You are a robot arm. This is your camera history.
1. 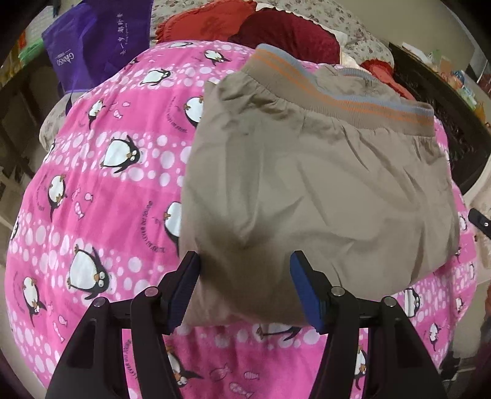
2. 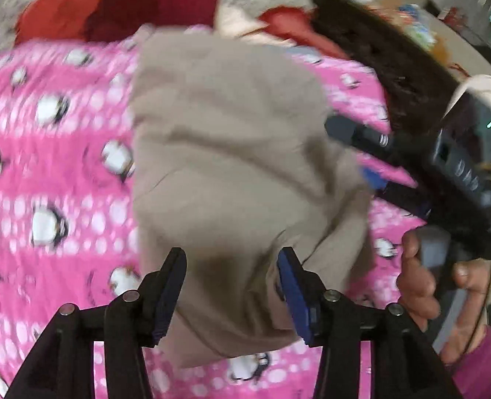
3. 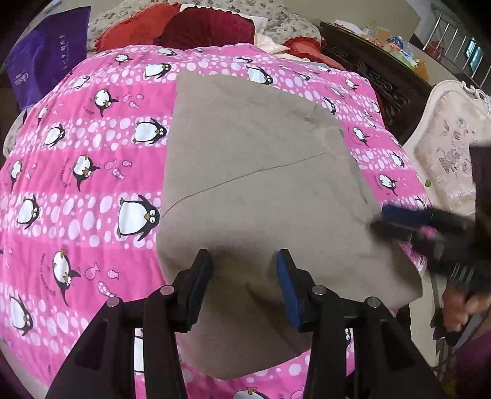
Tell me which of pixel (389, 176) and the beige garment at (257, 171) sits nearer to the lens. the beige garment at (257, 171)
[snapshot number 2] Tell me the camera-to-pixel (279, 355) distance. 0.180 m
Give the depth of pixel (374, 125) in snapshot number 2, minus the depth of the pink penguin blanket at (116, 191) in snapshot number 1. 0.334 m
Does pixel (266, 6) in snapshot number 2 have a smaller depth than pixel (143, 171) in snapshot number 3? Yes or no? no
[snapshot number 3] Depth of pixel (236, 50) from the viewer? 0.382 m
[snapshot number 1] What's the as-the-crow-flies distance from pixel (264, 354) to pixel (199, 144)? 0.185 m
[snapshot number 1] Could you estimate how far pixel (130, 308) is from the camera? 0.064 m
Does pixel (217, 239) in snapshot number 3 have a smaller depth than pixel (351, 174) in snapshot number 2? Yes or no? yes
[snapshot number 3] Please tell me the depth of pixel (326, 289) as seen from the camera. 0.076 m
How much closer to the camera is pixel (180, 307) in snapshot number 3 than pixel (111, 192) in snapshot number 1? 0.091 m
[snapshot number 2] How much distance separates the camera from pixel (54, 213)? 0.175 m
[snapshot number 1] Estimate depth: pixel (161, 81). 0.209 m
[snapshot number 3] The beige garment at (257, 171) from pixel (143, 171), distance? 0.144 m
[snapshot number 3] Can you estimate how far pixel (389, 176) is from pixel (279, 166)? 0.345 m
